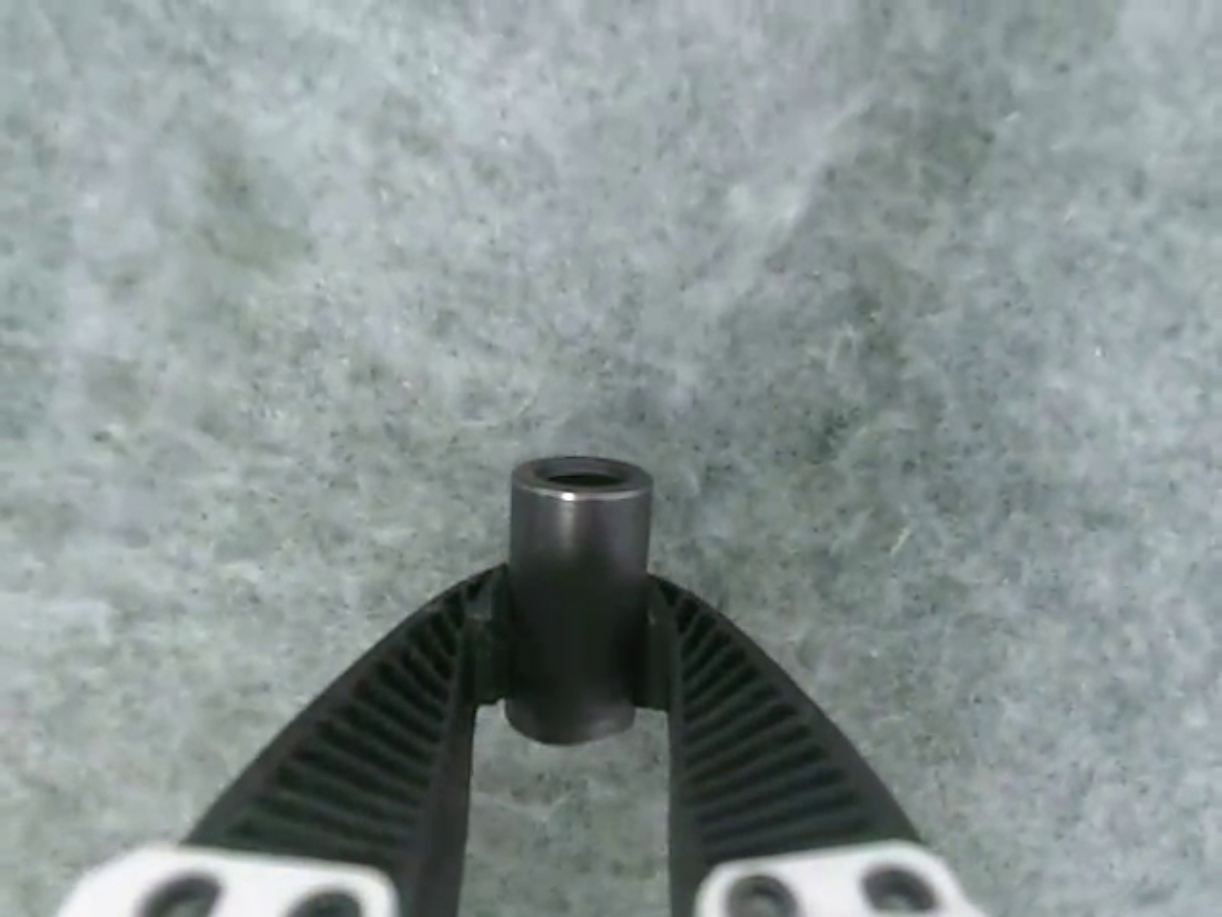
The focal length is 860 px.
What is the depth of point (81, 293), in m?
0.126
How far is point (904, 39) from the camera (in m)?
0.137
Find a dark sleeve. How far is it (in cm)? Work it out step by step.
Position in the image: (577, 545)
Edge pixels: (573, 744), (582, 458)
Apparent size = √((582 - 573)² + (744 - 458)²) = 286 px
Physical size ≈ 3.9 cm
Distance from the camera = focal length · physical size / apparent size = 860 · 3.9 / 286 = 11.7 cm
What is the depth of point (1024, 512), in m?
0.144
